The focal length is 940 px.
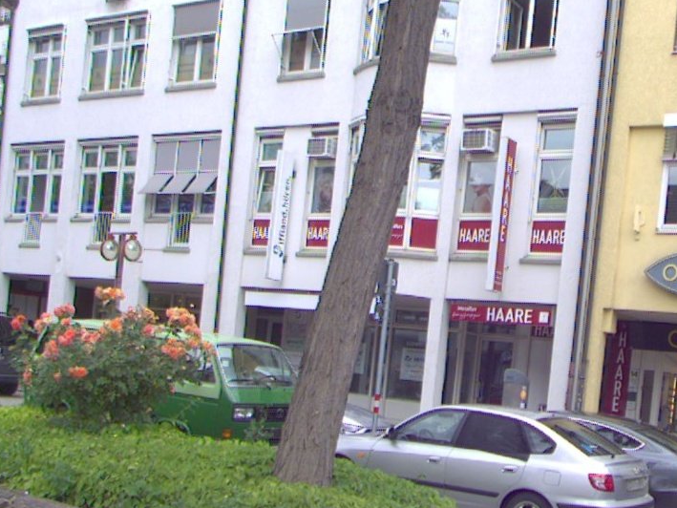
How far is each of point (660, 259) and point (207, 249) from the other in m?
12.5

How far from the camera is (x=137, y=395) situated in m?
9.95

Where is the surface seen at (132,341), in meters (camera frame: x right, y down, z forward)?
(-2.12, 0.90, 10.25)

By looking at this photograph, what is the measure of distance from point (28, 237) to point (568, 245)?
18562 mm

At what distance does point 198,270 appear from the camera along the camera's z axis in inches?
1018

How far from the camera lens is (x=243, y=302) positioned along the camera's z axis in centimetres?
2478

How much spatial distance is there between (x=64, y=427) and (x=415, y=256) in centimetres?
1239

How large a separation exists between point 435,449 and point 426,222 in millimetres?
11065

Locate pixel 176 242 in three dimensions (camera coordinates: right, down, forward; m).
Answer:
(-4.26, -0.24, 26.73)

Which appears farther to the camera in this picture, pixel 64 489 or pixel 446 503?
pixel 446 503

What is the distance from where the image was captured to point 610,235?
18.3m

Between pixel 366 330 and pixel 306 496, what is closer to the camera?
pixel 306 496

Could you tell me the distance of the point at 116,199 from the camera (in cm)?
2851

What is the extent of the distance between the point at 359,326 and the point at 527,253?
12.2m

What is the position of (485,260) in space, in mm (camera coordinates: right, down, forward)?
(3155, 101, 20131)

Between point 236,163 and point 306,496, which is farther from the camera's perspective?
point 236,163

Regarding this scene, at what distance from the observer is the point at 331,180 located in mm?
23586

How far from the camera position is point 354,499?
299 inches

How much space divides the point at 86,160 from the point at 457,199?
43.9 ft

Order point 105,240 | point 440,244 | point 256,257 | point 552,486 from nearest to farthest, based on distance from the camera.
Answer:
1. point 552,486
2. point 440,244
3. point 256,257
4. point 105,240

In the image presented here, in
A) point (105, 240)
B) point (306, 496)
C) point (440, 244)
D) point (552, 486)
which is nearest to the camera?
point (306, 496)

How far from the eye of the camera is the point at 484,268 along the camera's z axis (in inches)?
795

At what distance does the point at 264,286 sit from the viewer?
2424 centimetres
